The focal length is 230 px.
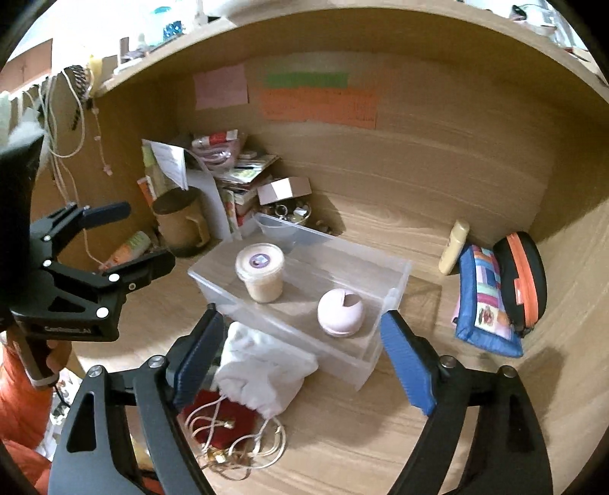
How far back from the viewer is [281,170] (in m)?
0.440

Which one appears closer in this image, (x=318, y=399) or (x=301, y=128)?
(x=318, y=399)

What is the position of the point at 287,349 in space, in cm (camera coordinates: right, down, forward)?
(-1.5, 10.7, 24.6)

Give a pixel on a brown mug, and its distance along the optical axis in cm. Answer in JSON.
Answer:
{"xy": [181, 221], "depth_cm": 36.3}

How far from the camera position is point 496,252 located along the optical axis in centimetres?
27.9

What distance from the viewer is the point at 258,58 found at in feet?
0.995

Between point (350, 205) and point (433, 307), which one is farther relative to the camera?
point (350, 205)

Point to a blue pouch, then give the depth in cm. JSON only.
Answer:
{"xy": [483, 301], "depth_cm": 23.8}

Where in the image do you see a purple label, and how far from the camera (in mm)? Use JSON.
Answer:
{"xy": [259, 260], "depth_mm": 312}

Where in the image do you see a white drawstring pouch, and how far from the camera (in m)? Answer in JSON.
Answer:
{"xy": [263, 375], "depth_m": 0.204}

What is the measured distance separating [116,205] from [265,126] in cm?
31.3

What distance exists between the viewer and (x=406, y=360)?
8.0 centimetres

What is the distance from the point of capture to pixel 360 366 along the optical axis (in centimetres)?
19.1

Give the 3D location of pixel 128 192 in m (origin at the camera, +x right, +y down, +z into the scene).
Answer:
(-0.377, -0.134, 0.400)

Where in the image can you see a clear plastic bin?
(396, 282)

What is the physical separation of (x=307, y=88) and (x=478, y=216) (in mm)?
355

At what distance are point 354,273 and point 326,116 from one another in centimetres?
25.7

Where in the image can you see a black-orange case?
(522,274)

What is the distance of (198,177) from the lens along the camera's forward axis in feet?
1.208

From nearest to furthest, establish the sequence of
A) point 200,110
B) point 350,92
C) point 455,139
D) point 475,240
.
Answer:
point 455,139, point 350,92, point 475,240, point 200,110

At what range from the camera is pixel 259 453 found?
0.178 meters

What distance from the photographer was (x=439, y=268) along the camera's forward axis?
0.370 metres

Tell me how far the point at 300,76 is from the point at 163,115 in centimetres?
34.4
